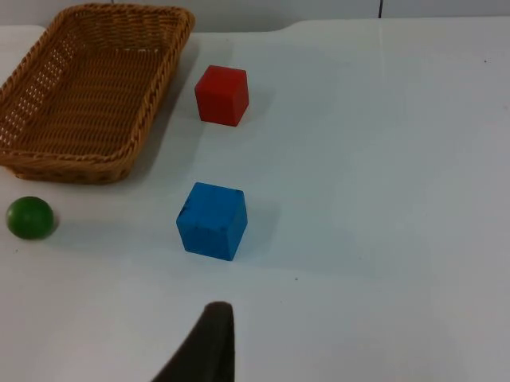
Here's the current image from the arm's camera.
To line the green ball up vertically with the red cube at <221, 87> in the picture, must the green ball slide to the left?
no
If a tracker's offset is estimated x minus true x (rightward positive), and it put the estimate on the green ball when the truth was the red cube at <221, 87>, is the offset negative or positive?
negative
